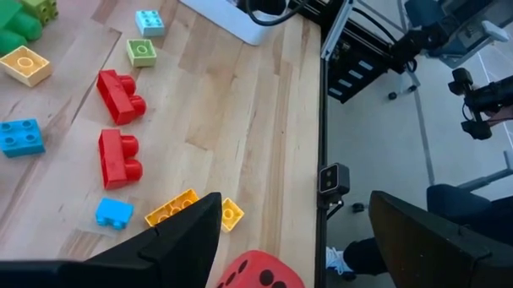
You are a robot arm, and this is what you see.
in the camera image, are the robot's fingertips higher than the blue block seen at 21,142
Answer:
No.
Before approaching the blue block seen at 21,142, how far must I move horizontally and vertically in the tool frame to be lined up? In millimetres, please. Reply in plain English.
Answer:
In gripper coordinates, pointing the fingers straight at the blue block seen at 21,142 calls for a shift of 269 mm to the left and 28 mm down.
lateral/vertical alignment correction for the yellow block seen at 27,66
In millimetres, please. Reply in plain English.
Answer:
Translate 289 mm to the left and 45 mm up.
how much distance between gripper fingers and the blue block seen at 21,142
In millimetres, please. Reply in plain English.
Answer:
approx 319 mm
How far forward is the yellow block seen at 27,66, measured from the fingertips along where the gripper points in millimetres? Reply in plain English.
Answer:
225 mm from the fingertips.
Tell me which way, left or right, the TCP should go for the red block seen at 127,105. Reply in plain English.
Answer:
My answer: left.
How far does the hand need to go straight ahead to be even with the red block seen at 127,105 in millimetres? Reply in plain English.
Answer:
Close to 238 mm.
